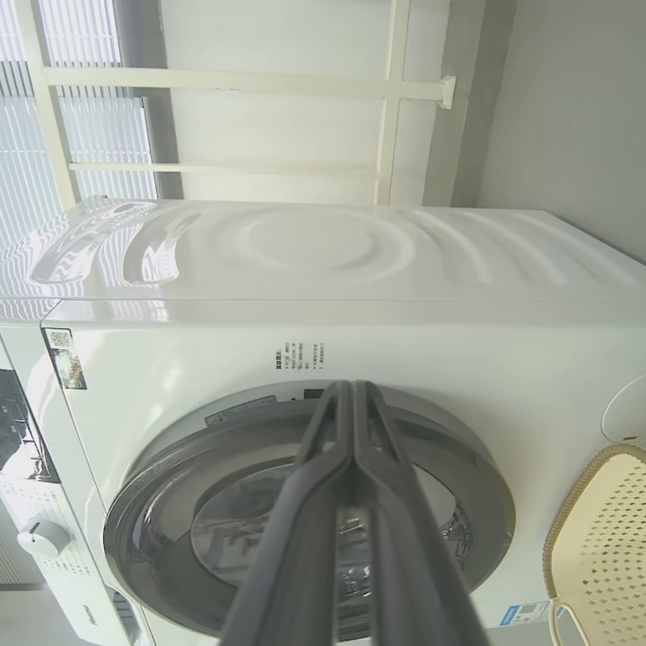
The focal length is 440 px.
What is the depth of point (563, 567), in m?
0.602
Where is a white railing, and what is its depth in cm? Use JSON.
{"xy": [390, 88], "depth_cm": 115.3}
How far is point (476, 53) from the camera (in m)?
0.983
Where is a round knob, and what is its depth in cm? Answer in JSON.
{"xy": [43, 539], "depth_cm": 52.1}
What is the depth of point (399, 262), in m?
0.550
